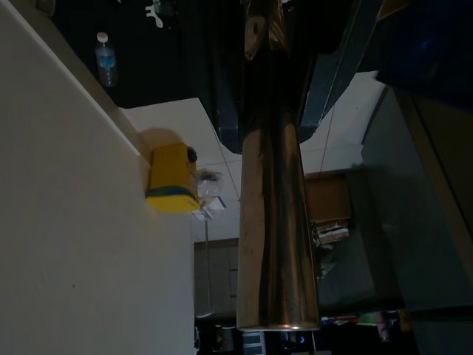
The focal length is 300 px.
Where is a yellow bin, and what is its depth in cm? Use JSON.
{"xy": [171, 192], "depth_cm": 113.3}
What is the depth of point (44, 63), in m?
0.73
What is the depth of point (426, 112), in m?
0.91
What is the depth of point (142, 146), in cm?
117.5
